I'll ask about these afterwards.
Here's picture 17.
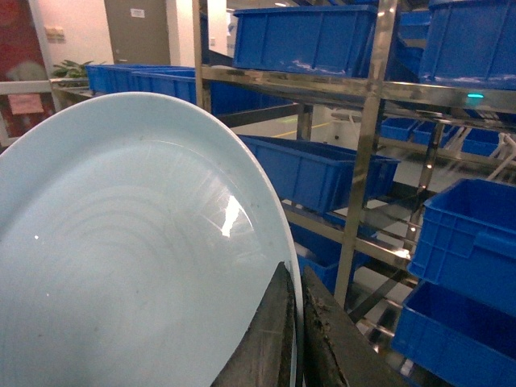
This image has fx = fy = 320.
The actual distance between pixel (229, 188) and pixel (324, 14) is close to 0.94 metres.
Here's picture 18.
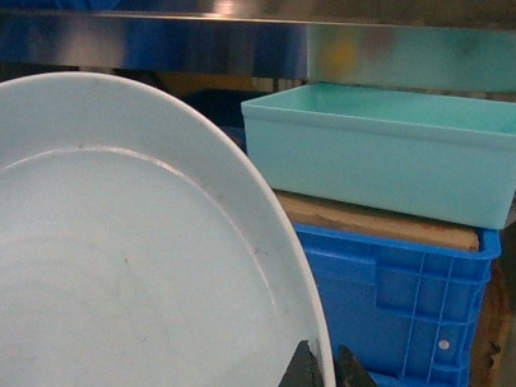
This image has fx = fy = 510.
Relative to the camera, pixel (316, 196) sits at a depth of 0.63 metres.
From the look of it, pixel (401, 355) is 0.53 metres from the camera.
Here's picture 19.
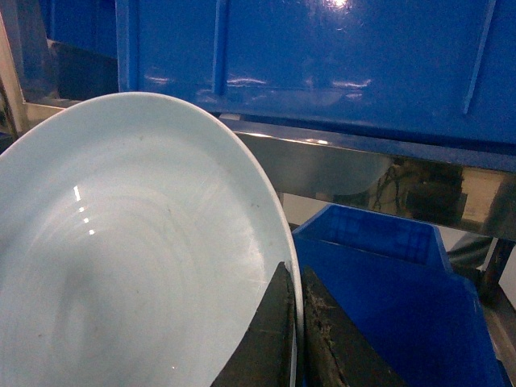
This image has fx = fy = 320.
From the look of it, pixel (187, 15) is 0.28 metres from the camera.
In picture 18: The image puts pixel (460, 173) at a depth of 0.52 metres.
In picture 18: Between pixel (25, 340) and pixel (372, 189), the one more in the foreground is pixel (25, 340).
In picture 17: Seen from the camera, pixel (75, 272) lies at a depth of 0.14 metres.
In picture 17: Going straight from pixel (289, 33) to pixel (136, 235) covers 0.98 metres.
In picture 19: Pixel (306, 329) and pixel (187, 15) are 0.28 metres apart.
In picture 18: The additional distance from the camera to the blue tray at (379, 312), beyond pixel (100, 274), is 0.39 metres.
